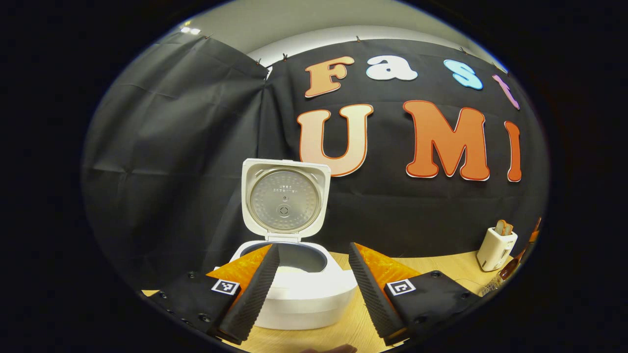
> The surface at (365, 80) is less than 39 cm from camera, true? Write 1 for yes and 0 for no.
0
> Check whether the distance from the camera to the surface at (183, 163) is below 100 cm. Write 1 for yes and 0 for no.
1
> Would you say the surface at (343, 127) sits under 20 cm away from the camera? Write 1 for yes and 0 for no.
0
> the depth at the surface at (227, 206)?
68.7 cm
